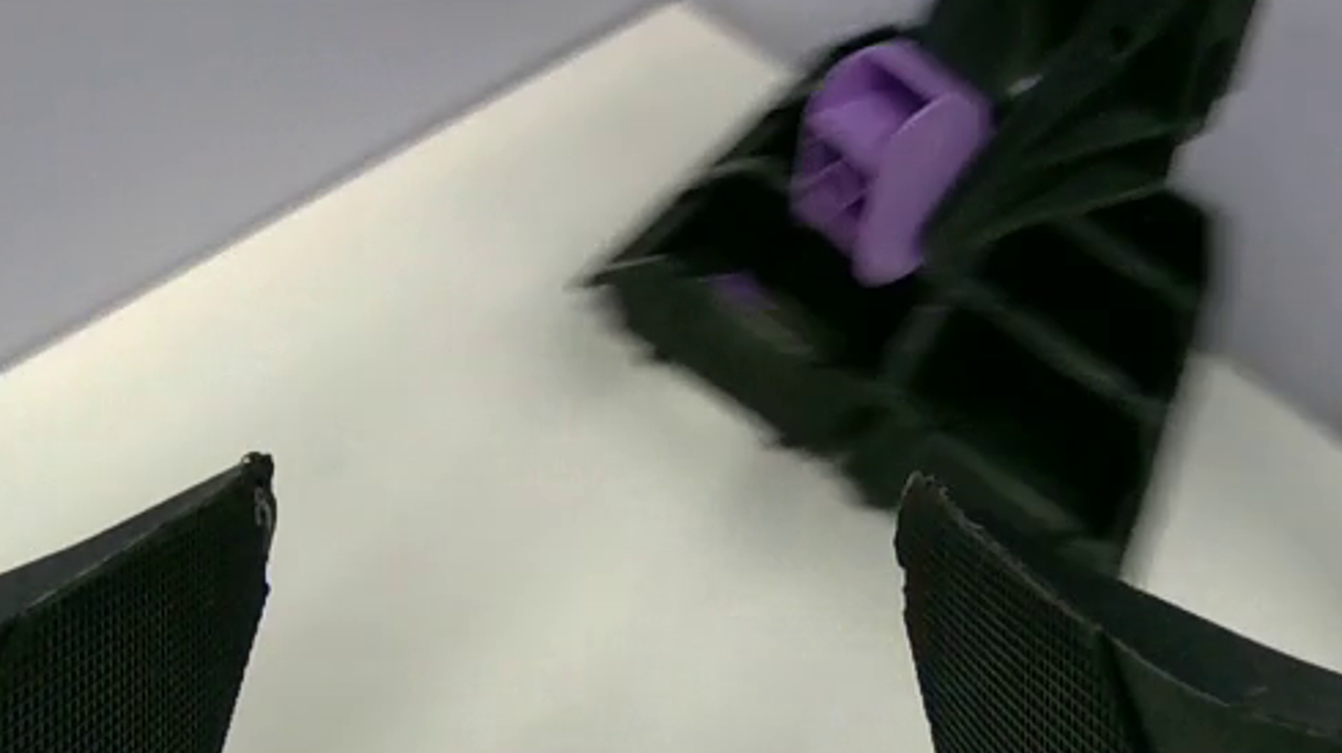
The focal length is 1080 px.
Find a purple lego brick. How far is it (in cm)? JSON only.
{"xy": [896, 127], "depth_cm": 29.4}
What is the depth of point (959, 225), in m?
0.305
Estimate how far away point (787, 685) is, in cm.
52.5
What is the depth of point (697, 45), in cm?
85.9
